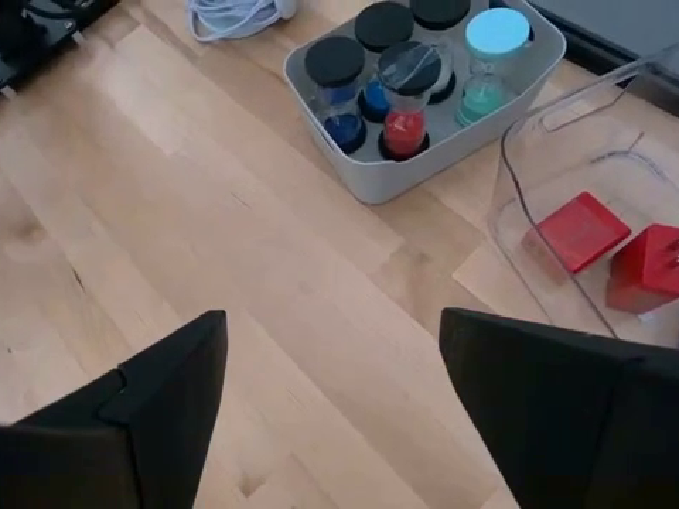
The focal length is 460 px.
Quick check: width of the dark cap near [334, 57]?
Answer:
4.6 cm
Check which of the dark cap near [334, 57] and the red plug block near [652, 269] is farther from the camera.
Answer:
the dark cap
